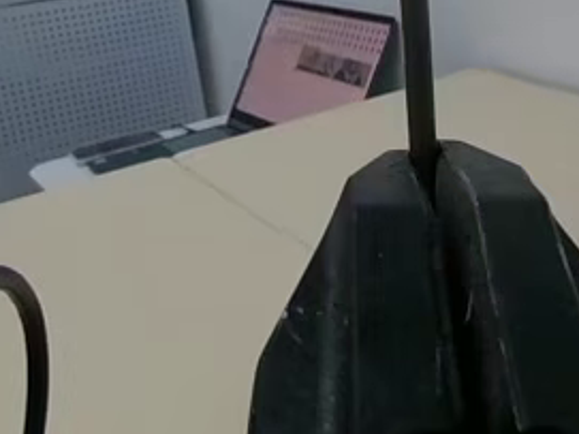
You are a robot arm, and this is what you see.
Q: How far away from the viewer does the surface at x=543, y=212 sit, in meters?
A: about 0.08 meters
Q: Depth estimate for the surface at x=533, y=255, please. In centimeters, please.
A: about 7 centimeters
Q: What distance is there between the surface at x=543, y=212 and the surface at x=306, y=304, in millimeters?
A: about 23 millimeters
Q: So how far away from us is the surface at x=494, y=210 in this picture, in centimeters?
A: about 8 centimeters
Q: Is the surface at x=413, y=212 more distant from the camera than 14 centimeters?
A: no
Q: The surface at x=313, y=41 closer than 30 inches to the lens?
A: no
